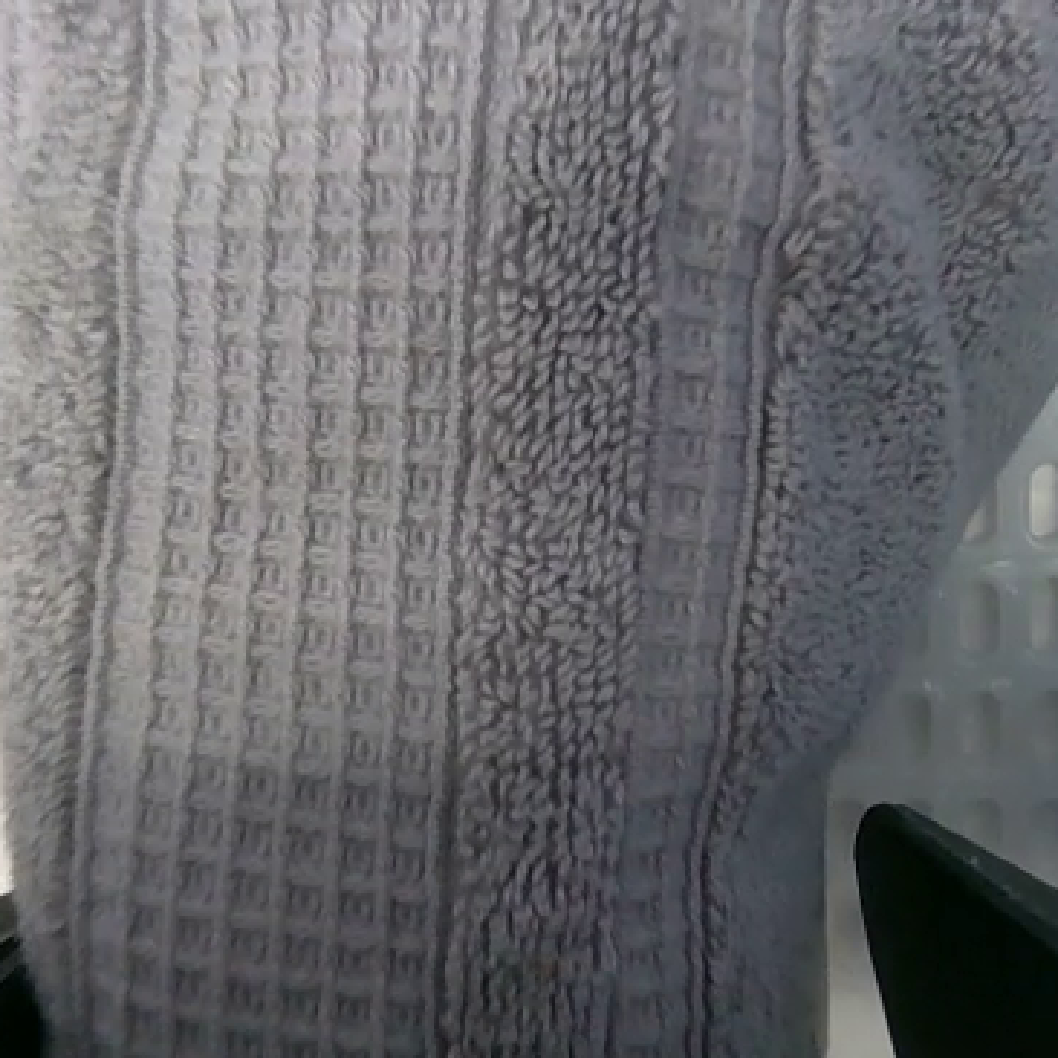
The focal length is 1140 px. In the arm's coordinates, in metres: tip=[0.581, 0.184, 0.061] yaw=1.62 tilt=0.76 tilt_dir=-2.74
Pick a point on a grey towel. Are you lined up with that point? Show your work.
Grey towel: at (495, 383)
Going straight down, the gripper lands at: (535, 825)
Gap right in the image: about 0.018 m (measured parallel to the ground, though from here the point appears left of the landing spot)
Gap up in the image: about 0.051 m
Image right, in the arm's axes = (cos(yaw), sin(yaw)) = (cos(1.62), sin(1.62)) = (-0.049, 0.999)
Image up, in the arm's axes = (-sin(yaw), cos(yaw)) = (-0.999, -0.049)
Move = gap right * image right + gap up * image up = 0.018 * (-0.049, 0.999) + 0.051 * (-0.999, -0.049) = (-0.052, 0.015) m
Target = tip + move = (0.581, 0.184) + (-0.052, 0.015) = (0.529, 0.199) m
Length of the move = sqrt((-0.052)^2 + 0.015^2) = 0.054 m
Lined up (within 0.02 m)? 0.054 >= 0.02, so no
